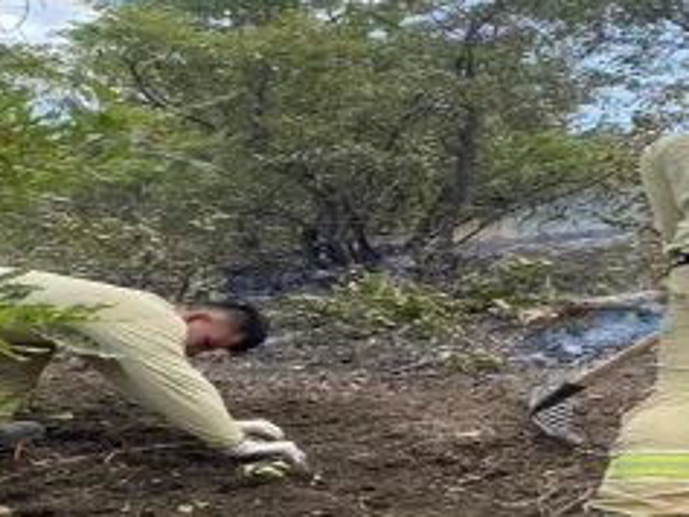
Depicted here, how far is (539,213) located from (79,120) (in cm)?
748

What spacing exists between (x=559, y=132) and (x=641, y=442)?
6303mm

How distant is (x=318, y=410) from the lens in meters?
4.99

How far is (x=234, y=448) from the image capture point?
158 inches

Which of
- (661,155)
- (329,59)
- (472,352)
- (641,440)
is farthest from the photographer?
(329,59)

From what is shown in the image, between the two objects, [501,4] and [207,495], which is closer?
[207,495]

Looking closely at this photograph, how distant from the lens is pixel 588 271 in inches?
315

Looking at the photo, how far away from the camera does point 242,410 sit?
5.05 m

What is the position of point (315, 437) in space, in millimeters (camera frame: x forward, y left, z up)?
(4577, 92, -581)

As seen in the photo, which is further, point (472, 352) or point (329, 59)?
point (329, 59)

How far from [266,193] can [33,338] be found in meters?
4.57

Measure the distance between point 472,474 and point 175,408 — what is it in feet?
2.89

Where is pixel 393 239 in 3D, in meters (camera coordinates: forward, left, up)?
(9.31, -0.33, 0.13)

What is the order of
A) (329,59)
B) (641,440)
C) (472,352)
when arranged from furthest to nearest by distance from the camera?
(329,59) > (472,352) > (641,440)

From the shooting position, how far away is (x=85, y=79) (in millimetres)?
2333

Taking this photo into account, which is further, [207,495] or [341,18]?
[341,18]

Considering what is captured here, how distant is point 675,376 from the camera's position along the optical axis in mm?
3076

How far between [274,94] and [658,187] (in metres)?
5.09

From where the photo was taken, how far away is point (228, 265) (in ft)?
30.6

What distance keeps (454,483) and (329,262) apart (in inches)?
207

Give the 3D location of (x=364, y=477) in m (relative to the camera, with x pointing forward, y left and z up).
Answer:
(4.04, -0.06, -0.63)

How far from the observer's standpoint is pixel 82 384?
5424 mm

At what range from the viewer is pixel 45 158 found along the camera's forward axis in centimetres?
211
